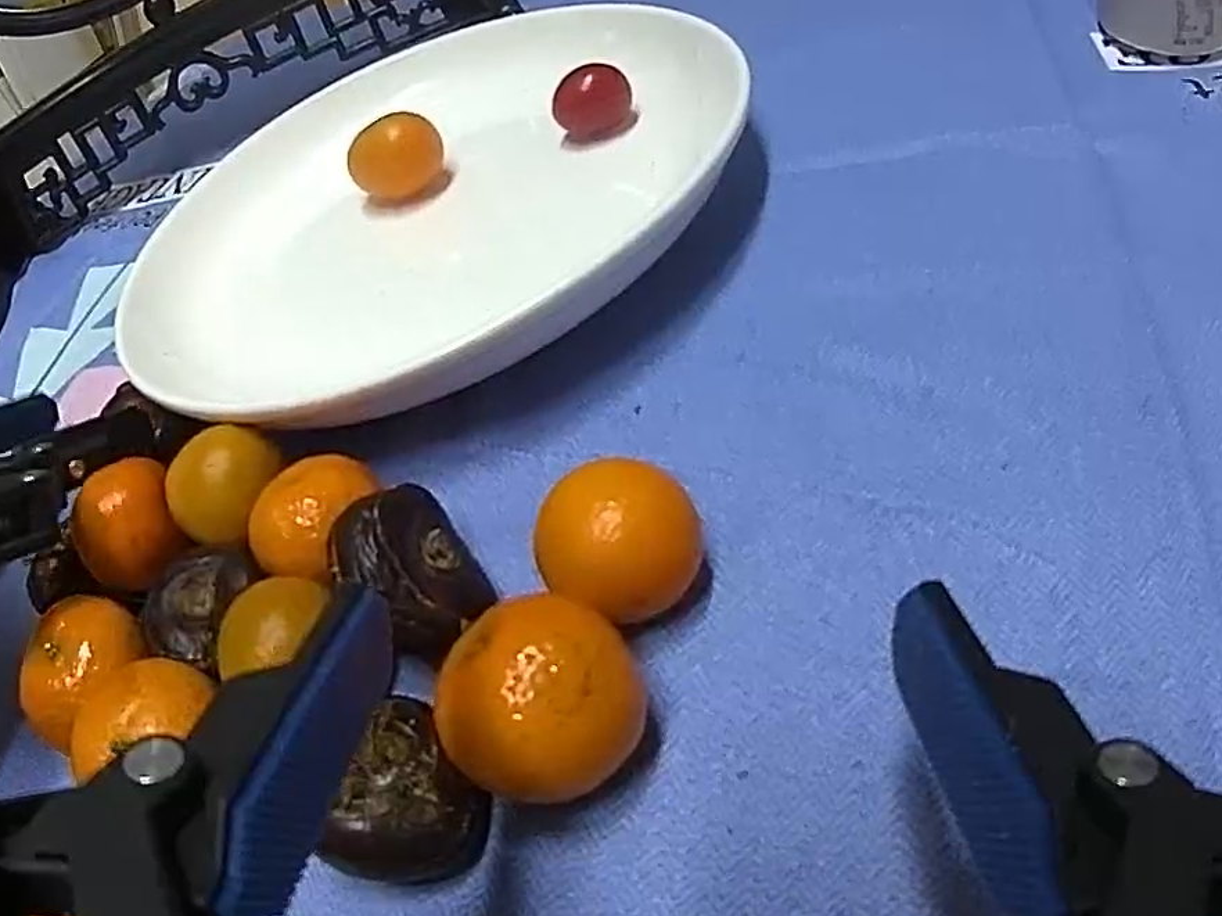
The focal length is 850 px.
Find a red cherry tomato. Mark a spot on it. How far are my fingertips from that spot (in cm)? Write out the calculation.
Where the fingertips would meet: pixel (645, 603), depth ~ 12.9 cm
Red cherry tomato: pixel (593, 100), depth ~ 31.2 cm
Forward = object depth - fingertip depth = 31.2 - 12.9 = 18.3 cm
Right of the fingertips ~ -1.8 cm
Down from the fingertips ~ -13.8 cm
Distance = sqrt(forward**2 + right**2 + down**2) = sqrt(18.3**2 + (-1.8)**2 + (-13.8)**2) = 23.0 cm
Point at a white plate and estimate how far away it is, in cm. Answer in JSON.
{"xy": [362, 322], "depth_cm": 28.4}
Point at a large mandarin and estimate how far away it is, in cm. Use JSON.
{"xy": [542, 696], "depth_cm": 13.9}
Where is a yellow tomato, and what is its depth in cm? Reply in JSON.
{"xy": [396, 158], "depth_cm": 31.0}
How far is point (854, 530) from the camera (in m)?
0.183
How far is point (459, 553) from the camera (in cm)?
18.9
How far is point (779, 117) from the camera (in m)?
0.317
